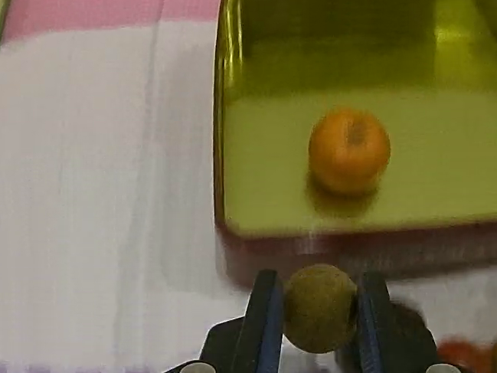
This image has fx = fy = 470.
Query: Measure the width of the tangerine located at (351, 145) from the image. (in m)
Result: About 0.040 metres, judging by the image.
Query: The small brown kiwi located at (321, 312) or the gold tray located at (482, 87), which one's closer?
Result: The small brown kiwi is closest.
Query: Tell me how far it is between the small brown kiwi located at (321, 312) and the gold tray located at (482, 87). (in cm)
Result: My estimate is 22.6 centimetres.
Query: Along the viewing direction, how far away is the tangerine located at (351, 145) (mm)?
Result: It's roughly 217 millimetres from the lens.
